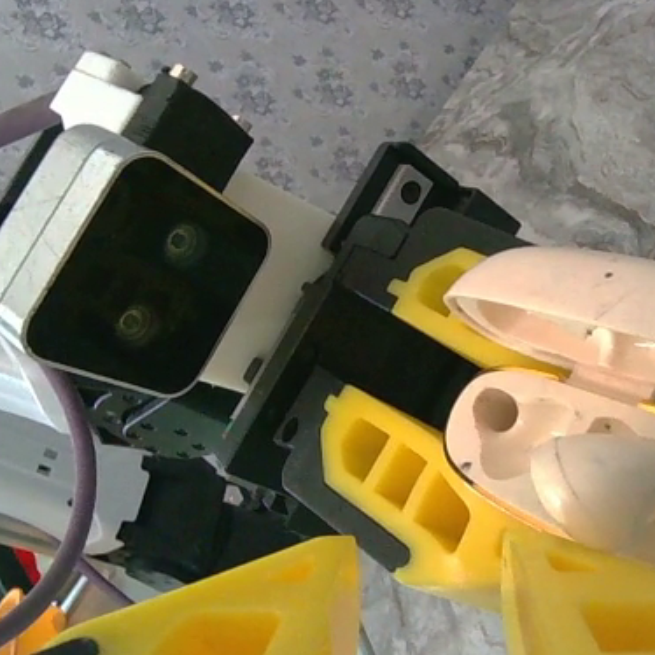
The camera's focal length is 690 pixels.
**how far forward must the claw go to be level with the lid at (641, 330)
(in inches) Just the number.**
0.3

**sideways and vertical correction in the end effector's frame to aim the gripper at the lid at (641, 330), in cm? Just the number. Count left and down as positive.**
-2.6, -3.2

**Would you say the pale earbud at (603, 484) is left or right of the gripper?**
right

